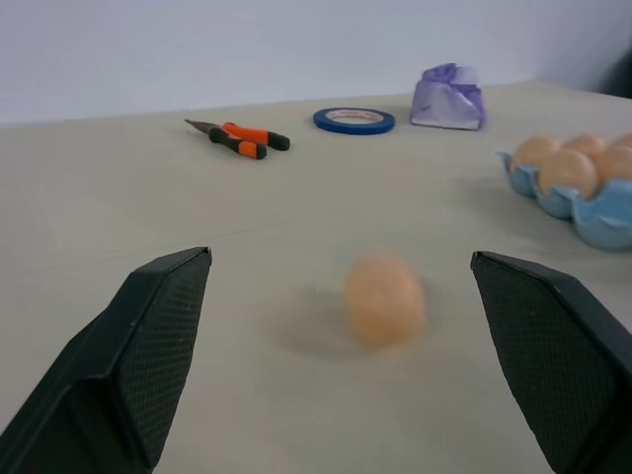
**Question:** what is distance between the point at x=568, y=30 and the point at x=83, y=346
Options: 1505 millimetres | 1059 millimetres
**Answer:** 1059 millimetres

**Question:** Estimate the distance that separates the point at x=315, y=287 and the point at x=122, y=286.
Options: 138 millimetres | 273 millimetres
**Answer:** 138 millimetres

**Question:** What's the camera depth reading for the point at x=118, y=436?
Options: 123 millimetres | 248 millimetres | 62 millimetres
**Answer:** 62 millimetres

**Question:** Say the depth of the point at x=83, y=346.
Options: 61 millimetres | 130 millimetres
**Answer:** 61 millimetres

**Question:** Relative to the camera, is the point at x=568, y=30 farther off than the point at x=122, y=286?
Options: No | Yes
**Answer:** Yes

